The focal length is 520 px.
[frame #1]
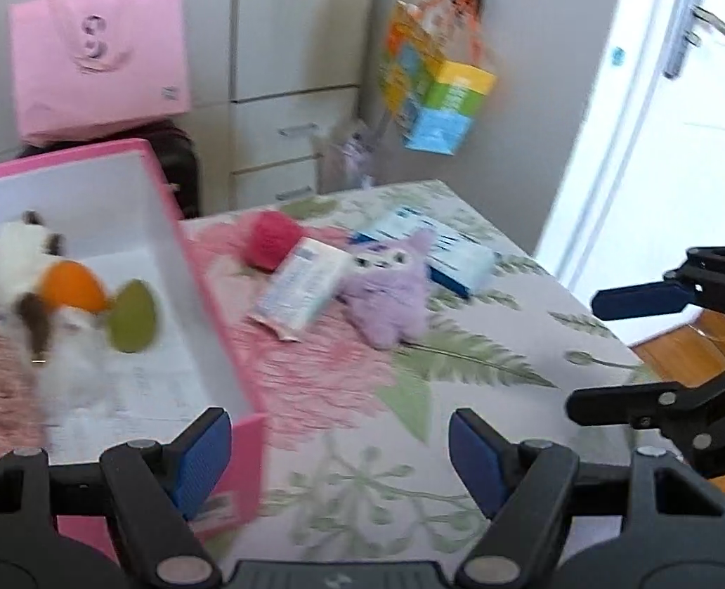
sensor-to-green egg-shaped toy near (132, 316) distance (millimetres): 346
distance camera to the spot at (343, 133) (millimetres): 1292
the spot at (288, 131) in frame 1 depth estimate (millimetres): 1227
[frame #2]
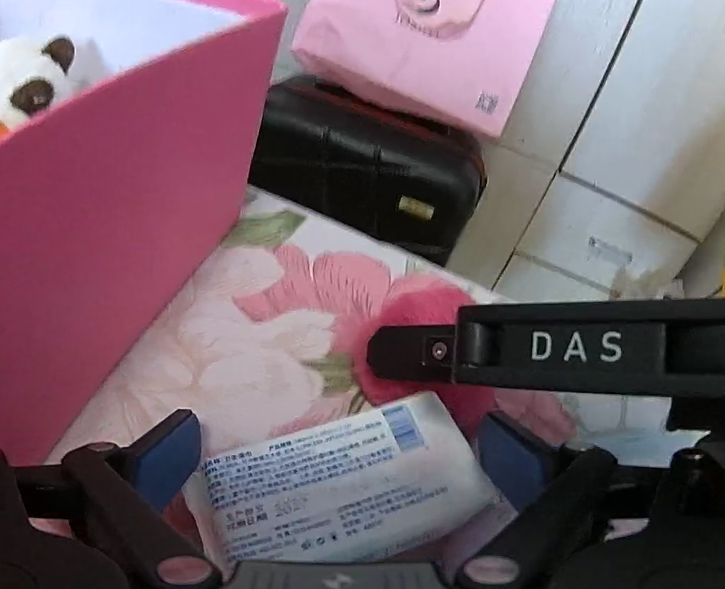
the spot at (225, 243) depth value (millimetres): 237
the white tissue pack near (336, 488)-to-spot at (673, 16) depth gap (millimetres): 508
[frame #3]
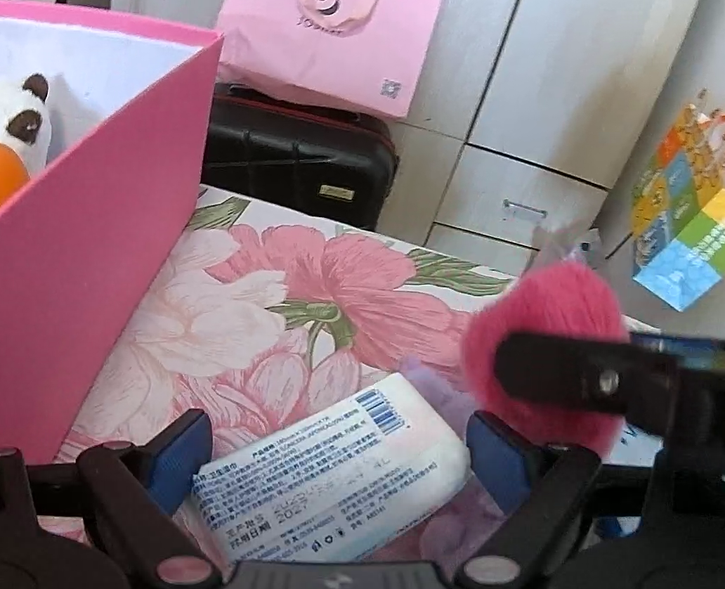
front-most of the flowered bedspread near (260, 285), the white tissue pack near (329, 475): white tissue pack
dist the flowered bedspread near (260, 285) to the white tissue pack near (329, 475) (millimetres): 154
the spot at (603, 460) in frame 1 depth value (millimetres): 348
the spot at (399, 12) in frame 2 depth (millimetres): 636
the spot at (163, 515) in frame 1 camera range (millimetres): 71
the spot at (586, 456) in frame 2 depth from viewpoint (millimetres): 96
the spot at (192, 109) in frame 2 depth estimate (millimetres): 146
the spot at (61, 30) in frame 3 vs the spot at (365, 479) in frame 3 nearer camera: spot at (365, 479) in frame 3
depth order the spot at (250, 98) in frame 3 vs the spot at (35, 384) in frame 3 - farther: spot at (250, 98) in frame 3
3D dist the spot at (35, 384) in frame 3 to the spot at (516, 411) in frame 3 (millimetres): 141
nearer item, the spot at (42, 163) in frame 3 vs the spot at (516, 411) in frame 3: spot at (516, 411) in frame 3
